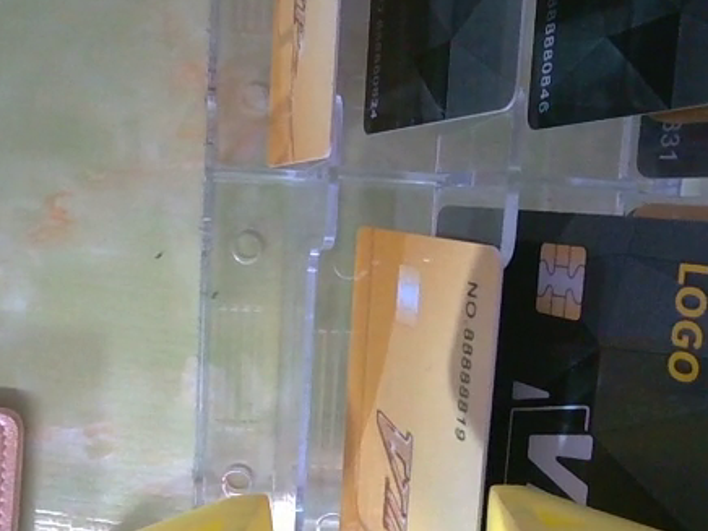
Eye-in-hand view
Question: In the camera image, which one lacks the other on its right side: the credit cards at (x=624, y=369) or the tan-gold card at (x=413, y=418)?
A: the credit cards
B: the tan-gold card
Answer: A

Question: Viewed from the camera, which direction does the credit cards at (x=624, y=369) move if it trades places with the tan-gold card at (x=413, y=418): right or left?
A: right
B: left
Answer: B

